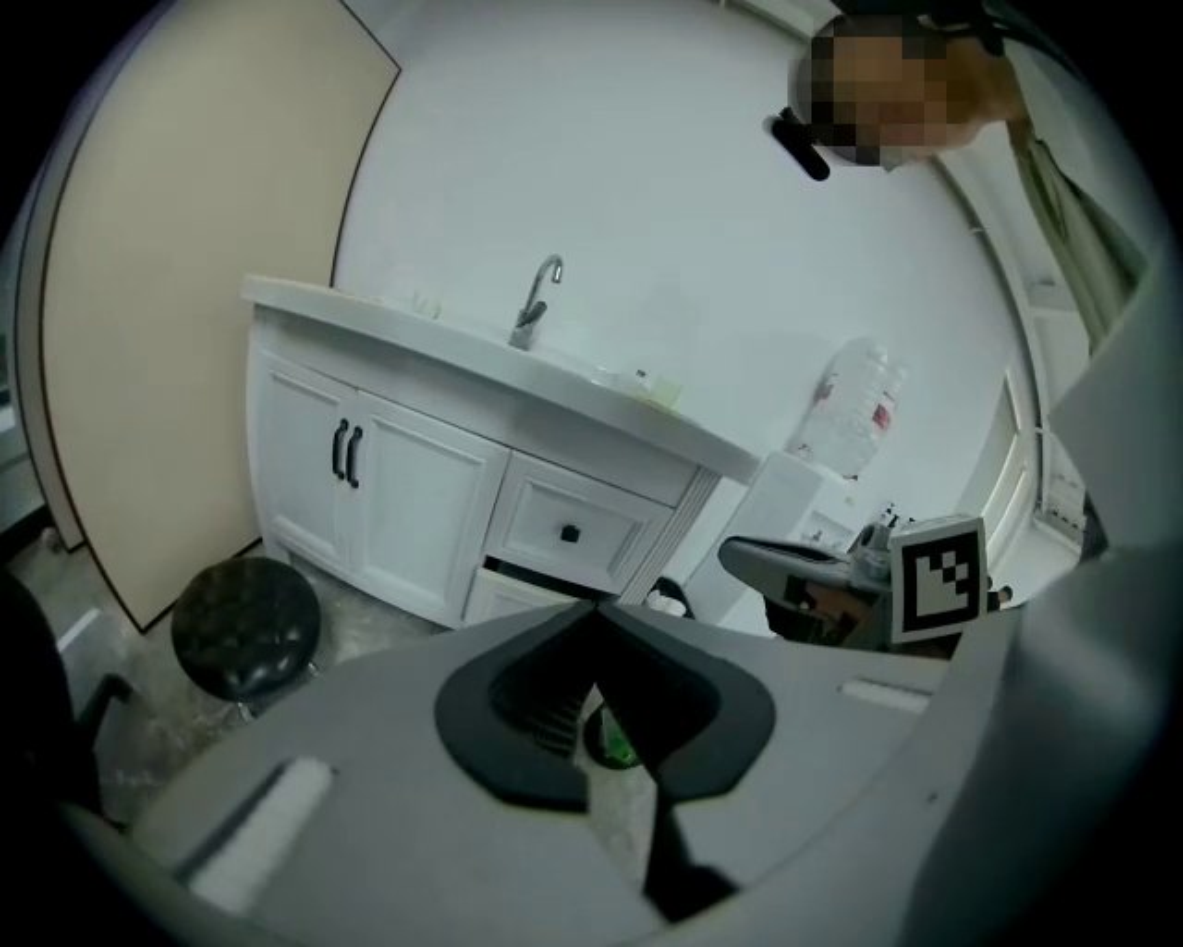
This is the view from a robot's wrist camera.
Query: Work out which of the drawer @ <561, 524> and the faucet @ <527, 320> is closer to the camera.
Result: drawer
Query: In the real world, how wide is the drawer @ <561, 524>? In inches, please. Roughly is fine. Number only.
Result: 11
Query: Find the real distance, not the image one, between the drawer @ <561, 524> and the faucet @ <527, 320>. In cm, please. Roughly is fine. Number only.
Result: 52
